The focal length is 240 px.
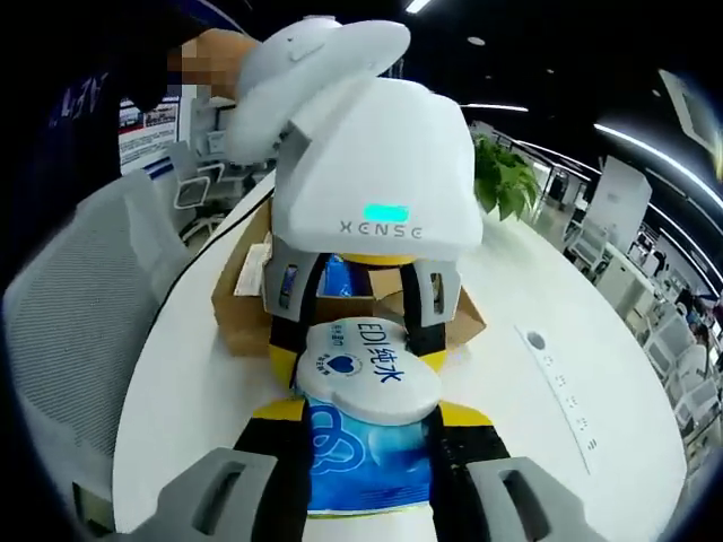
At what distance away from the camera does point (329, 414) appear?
94 mm

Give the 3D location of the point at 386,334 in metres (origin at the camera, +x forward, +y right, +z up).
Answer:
(0.152, 0.009, -0.028)

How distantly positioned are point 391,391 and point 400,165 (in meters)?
0.092

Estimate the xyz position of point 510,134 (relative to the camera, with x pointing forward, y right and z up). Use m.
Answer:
(4.525, 3.610, 4.116)

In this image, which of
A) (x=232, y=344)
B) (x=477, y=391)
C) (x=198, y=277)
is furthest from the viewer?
(x=198, y=277)

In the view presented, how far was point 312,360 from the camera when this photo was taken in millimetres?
122

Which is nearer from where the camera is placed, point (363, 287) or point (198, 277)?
point (363, 287)

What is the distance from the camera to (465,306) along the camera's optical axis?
31.4 centimetres

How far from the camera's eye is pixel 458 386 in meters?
0.252

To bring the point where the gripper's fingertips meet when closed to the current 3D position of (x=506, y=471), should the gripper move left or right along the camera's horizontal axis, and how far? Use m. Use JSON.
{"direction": "right", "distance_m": 0.028}

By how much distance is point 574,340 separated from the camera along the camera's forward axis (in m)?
0.350

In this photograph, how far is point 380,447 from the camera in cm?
8.4

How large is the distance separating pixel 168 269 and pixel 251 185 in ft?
8.052

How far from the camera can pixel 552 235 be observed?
3.663m

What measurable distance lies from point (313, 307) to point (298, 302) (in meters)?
0.015

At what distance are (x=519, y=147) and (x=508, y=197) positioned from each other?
6505 mm

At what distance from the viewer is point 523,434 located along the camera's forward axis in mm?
203

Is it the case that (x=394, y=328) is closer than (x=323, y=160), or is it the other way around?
(x=323, y=160)

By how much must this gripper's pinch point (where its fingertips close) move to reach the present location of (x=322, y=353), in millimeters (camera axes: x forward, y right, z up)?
(1, -40, 20)

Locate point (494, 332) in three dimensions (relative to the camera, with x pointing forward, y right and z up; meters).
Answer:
(0.336, 0.189, -0.065)

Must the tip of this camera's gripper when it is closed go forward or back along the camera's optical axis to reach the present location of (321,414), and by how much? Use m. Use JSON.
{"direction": "back", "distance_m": 0.033}

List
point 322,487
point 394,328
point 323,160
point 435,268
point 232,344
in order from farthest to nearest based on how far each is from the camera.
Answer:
point 232,344
point 394,328
point 435,268
point 322,487
point 323,160

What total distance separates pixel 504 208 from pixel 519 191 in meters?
0.077

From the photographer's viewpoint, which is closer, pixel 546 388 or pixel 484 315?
pixel 546 388

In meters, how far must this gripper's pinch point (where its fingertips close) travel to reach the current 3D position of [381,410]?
0.037

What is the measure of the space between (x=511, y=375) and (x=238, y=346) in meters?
0.340

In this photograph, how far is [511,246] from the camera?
651 mm
